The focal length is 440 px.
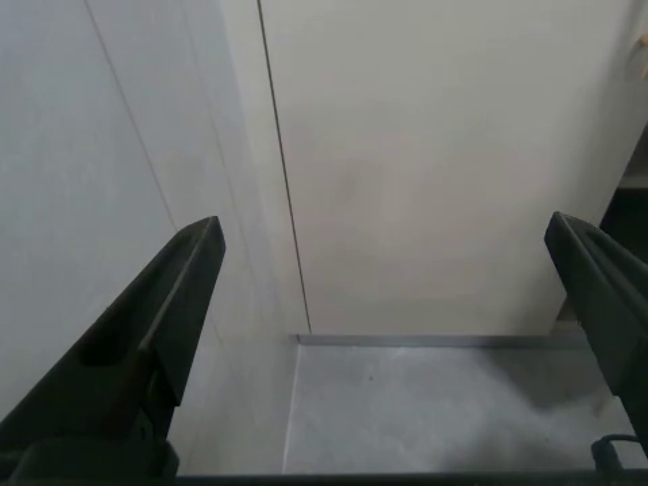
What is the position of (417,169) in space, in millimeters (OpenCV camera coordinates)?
(110, -86, 511)

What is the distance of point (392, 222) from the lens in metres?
0.570

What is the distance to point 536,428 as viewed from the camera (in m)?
0.687

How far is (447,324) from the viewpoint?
709 millimetres

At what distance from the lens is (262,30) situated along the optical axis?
41.6cm

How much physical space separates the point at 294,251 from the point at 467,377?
394 mm

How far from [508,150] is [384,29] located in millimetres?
193

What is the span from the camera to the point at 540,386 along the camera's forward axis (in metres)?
0.731

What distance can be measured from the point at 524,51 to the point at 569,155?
0.458ft

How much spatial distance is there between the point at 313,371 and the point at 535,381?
388 mm

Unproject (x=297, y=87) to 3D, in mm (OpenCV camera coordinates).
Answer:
(-26, -159, 453)

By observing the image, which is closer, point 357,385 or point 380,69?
point 380,69

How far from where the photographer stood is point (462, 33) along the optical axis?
0.403 meters

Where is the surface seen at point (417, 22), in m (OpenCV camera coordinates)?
(0.087, -0.204, 0.402)

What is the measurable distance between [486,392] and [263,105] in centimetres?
58.8

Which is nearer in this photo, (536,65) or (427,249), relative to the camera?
(536,65)

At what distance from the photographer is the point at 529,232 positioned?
1.850 ft

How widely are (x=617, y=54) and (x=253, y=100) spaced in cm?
35.9

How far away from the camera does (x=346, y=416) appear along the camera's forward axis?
72.5 centimetres

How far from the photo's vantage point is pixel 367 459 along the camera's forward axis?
68.0 cm

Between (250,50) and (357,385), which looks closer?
(250,50)
